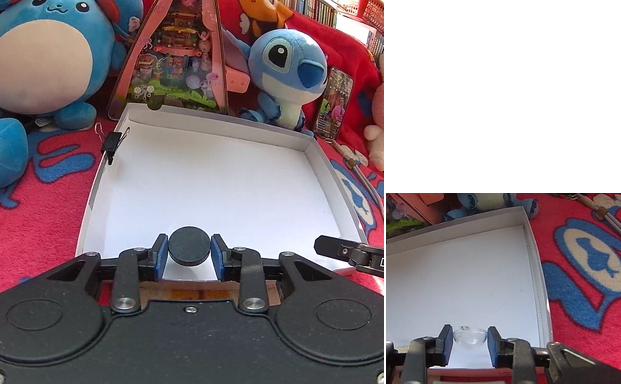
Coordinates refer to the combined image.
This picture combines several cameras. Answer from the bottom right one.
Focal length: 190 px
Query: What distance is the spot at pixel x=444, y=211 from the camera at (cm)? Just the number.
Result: 32.3
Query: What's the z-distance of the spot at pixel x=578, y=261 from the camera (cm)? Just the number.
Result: 23.1
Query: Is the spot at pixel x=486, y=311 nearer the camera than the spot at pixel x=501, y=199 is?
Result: Yes.
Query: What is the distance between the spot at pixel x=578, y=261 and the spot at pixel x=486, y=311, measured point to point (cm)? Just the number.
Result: 12.8
